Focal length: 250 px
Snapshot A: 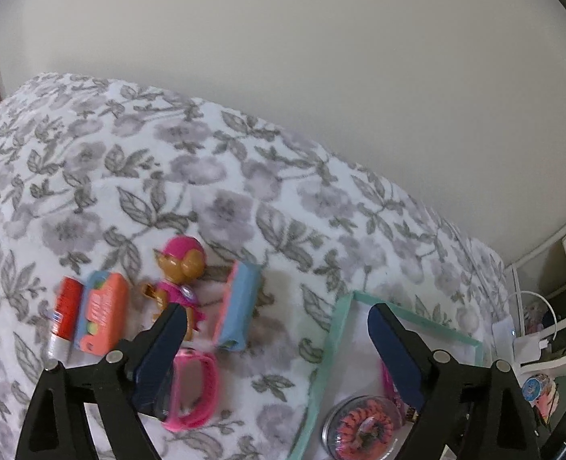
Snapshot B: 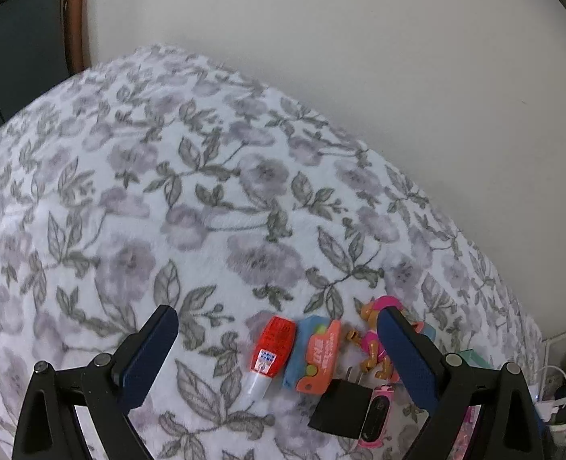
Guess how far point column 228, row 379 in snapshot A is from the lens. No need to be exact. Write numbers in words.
seventeen centimetres
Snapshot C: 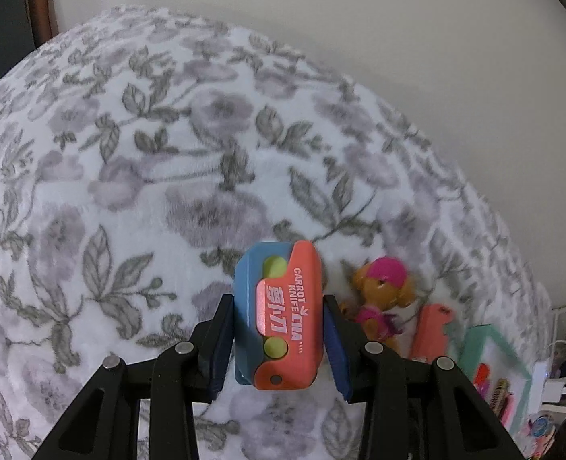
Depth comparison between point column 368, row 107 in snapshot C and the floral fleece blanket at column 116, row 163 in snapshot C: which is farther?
point column 368, row 107 in snapshot C
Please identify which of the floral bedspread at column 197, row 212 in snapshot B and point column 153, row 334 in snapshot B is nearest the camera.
point column 153, row 334 in snapshot B
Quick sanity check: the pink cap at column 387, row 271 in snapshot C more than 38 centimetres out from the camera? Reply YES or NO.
NO
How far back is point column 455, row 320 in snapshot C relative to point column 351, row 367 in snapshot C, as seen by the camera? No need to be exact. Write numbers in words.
thirteen centimetres
